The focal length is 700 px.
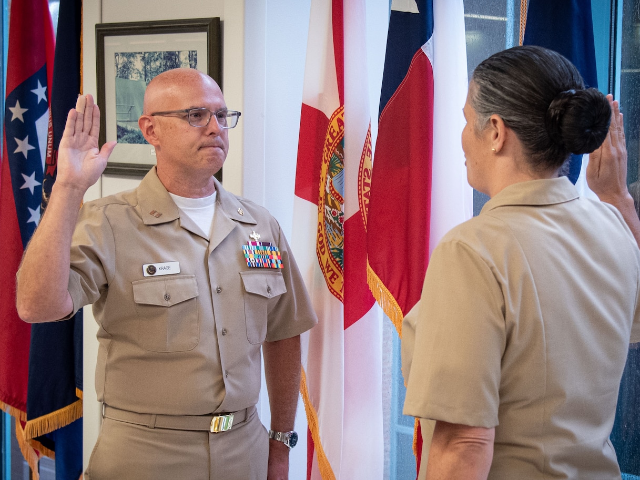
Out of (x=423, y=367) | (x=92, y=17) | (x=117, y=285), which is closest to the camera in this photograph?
(x=423, y=367)

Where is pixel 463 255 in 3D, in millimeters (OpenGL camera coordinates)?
(233, -26, -1133)

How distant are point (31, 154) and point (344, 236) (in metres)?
1.39

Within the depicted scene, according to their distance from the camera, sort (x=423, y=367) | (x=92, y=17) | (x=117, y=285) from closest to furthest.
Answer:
(x=423, y=367)
(x=117, y=285)
(x=92, y=17)

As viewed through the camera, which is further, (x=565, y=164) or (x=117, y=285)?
(x=117, y=285)

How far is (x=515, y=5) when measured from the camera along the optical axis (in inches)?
95.9

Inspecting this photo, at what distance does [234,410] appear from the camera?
6.31ft

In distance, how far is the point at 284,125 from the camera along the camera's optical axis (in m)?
2.56

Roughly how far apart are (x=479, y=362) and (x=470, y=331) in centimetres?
5

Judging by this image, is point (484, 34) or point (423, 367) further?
point (484, 34)

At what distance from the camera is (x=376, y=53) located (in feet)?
8.66

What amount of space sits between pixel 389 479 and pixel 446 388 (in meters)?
1.81

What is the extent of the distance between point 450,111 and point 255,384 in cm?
100

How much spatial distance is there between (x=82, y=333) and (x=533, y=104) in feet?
6.70

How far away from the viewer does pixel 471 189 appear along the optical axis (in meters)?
2.28

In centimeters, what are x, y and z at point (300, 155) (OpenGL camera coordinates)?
(-7, 28, -233)

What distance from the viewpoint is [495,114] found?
1.20 metres

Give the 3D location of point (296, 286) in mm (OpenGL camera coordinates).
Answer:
(-73, -144, -2153)

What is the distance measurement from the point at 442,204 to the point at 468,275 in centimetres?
104

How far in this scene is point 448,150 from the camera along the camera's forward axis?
6.97ft

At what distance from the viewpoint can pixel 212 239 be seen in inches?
77.5

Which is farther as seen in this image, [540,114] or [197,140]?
[197,140]

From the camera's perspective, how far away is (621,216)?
1508 mm
